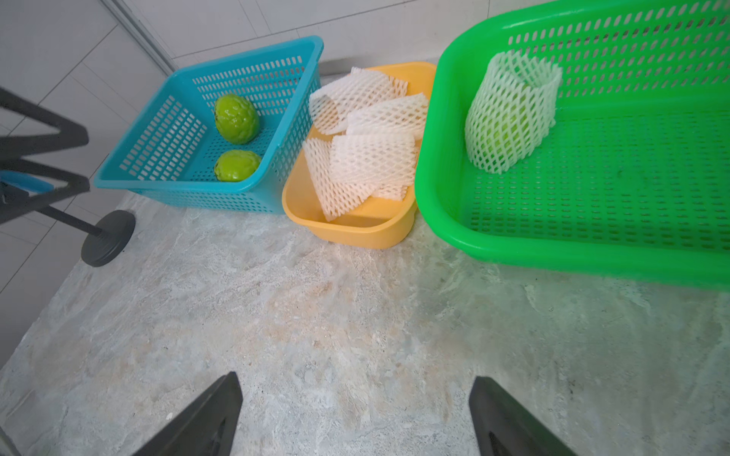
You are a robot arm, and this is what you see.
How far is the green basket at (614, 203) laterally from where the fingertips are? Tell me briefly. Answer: That's 0.256 m to the right.
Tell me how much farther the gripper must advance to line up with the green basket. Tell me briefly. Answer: 0.181 m forward.
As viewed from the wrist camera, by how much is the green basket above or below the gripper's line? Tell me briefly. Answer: About 0.007 m up.
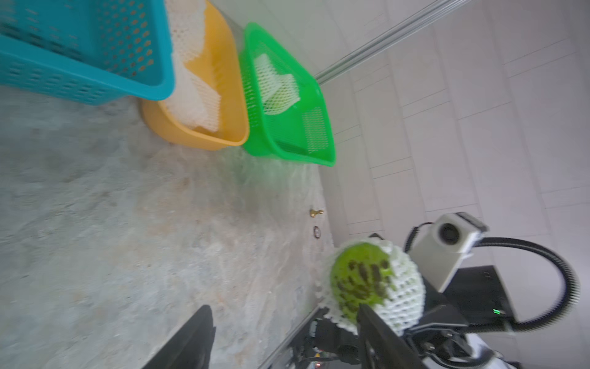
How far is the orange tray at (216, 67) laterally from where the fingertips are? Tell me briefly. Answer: That's 0.134 m to the left.
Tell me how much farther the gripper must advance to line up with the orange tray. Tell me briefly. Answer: 0.392 m forward.
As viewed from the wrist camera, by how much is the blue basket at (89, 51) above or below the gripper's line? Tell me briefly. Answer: About 0.119 m up.
